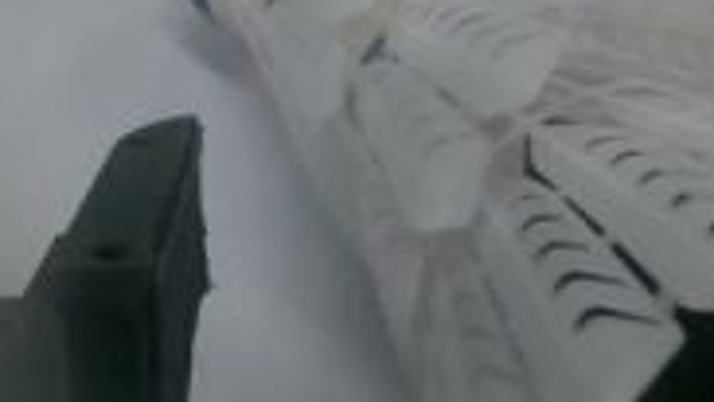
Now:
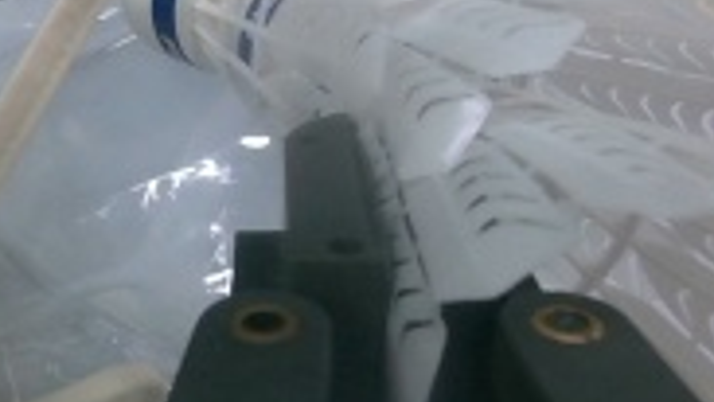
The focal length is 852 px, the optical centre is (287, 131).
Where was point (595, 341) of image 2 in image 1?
on the gripper
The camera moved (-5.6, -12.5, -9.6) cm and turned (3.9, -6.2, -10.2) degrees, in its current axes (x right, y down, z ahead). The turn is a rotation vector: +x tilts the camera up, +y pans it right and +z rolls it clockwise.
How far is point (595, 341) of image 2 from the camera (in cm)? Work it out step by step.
Match in image 1: it moves with the camera, so can't triangulate
Depth by eye ≈ 6.8 cm
